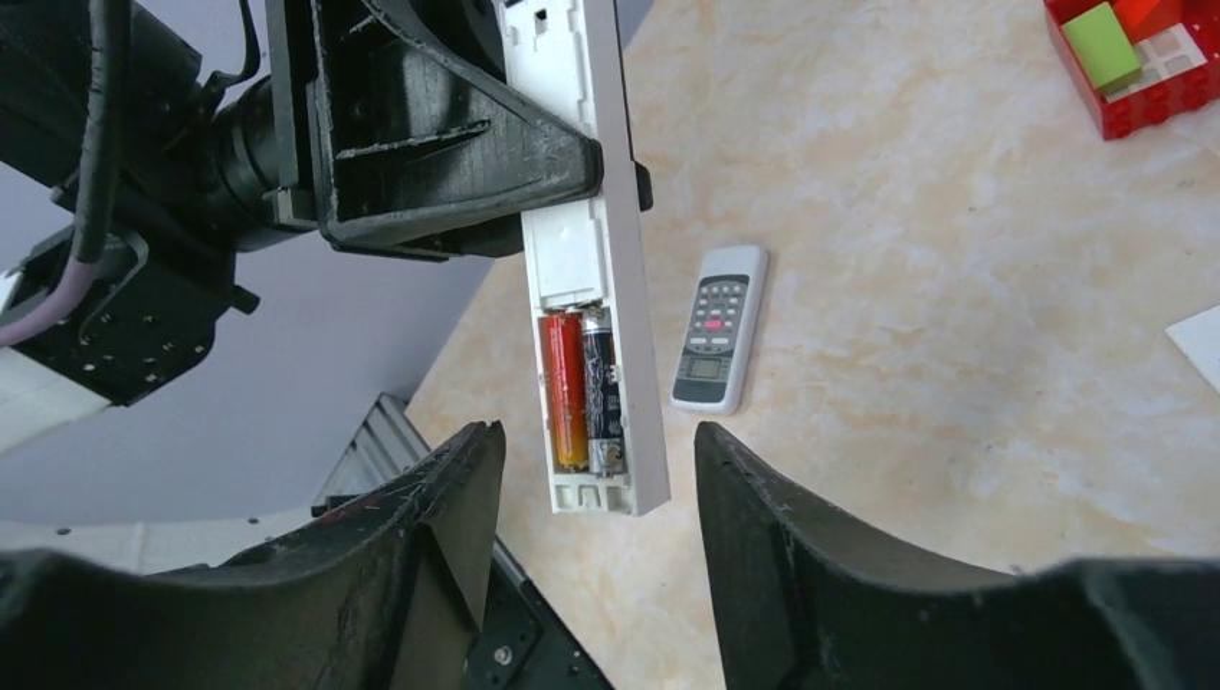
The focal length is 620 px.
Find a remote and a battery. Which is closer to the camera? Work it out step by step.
Remote: at (714, 360), depth ≈ 45.7 cm
Battery: at (603, 403), depth ≈ 16.9 cm
Depths: 16.9 < 45.7
Answer: battery
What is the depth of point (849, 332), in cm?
41.7
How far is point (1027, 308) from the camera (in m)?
0.353
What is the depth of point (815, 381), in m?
0.420
